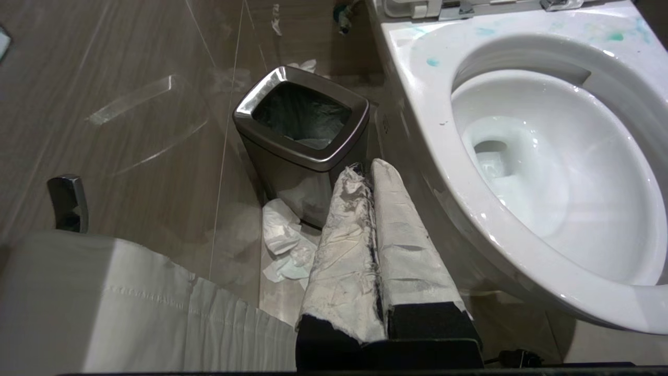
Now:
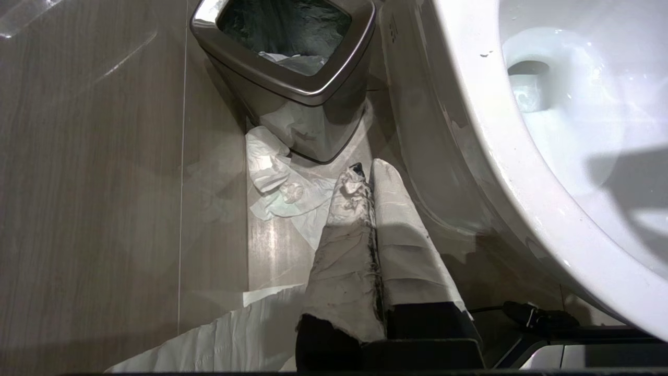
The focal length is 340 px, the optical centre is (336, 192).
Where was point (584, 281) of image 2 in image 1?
[529, 271]
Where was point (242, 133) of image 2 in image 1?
[260, 207]
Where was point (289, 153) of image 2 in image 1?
[300, 223]
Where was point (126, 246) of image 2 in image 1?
[174, 254]
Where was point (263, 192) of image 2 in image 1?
[275, 255]
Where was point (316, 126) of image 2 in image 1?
[323, 196]
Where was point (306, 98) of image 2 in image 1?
[316, 165]
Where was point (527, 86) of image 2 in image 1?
[493, 160]
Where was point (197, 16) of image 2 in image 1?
[238, 110]
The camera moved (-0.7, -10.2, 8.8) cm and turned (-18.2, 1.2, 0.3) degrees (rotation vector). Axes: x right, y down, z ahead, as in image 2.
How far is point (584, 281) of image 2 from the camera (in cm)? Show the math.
Same point in image 1: (529, 271)
Lens distortion: small
Without the rotation = (529, 271) rotated by (18.2, -1.2, -0.3) degrees = (516, 160)
Parallax in y = 160 - 281 = -121 px
Pixels from centre = 160 - 192 = -32 px
Depth = (focal length * move down - pixels from centre * move ahead) / parallax = (340 * (-10.2) - (-32) * 8.8) / (-121) = (-3468 - (-281.6)) / (-121) = -3186.4 / (-121) = 26.3 cm
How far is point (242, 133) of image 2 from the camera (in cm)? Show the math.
Same point in image 1: (260, 207)
Lens distortion: small
Without the rotation = (260, 207) rotated by (18.2, -1.2, -0.3) degrees = (249, 97)
Parallax in y = 97 - 133 = -36 px
Pixels from centre = 97 - 192 = -95 px
Depth = (focal length * move down - pixels from centre * move ahead) / parallax = (340 * (-10.2) - (-95) * 8.8) / (-36) = (-3468 - (-836)) / (-36) = -2632 / (-36) = 73.1 cm
